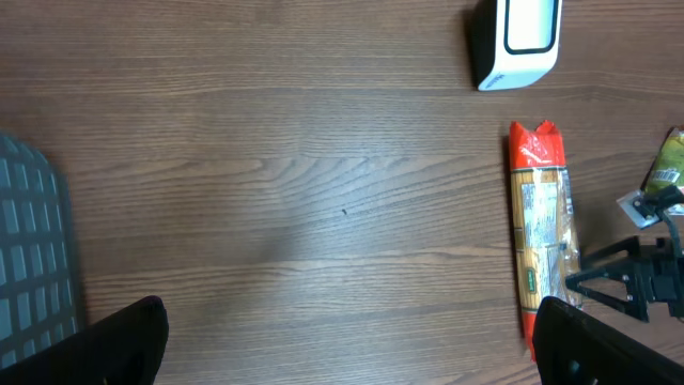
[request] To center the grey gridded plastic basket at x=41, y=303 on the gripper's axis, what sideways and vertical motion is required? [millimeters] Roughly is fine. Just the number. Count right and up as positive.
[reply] [-249, -133]
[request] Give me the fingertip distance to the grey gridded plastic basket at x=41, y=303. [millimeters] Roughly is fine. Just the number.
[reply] 316
